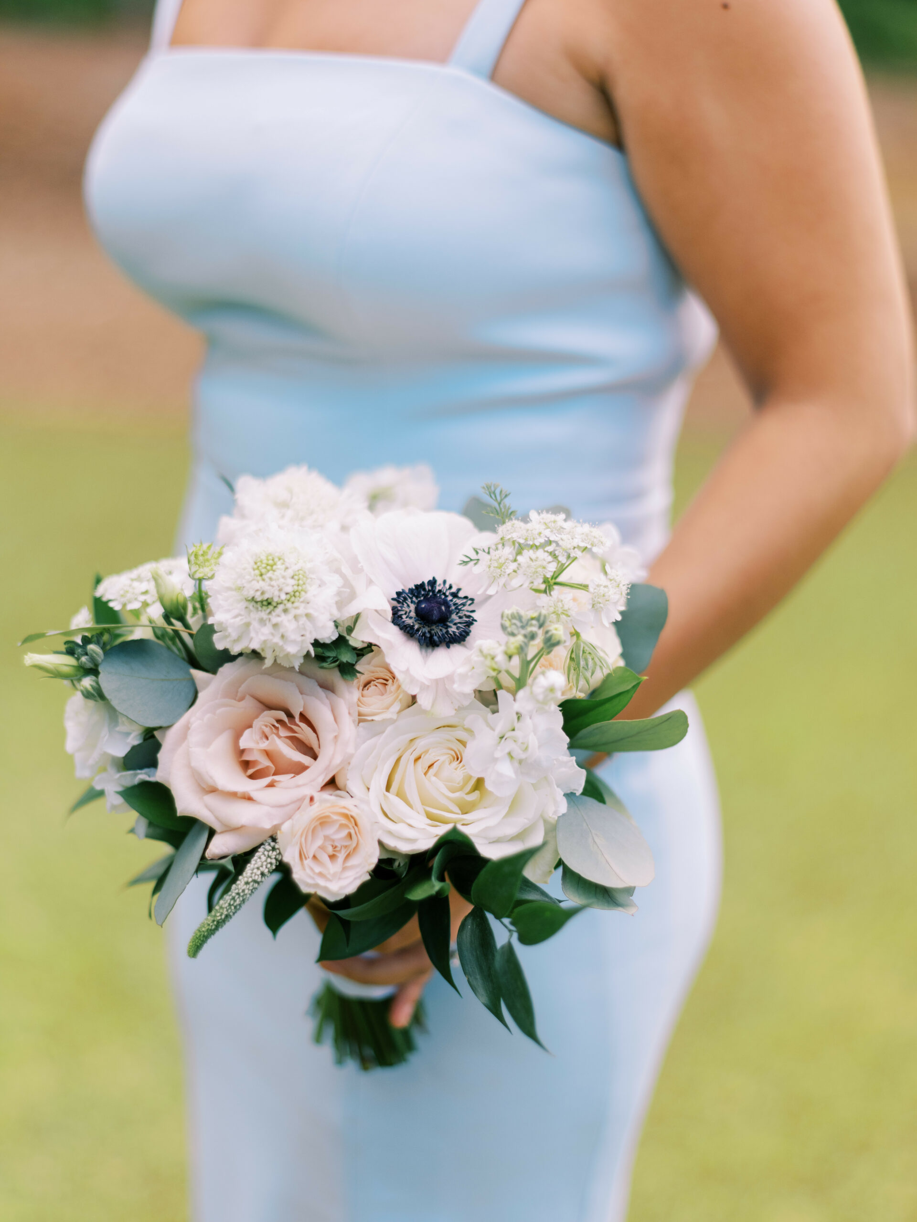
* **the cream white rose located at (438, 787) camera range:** 27.7 inches
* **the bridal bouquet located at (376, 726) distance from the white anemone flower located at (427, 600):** 2.2 inches
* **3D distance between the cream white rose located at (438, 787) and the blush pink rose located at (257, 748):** 3.0 inches
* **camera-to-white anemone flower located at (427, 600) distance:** 28.3 inches
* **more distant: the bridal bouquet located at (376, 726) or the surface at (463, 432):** the surface at (463, 432)
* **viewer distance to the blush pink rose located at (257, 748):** 28.1 inches
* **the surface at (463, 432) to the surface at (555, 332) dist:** 2.8 inches
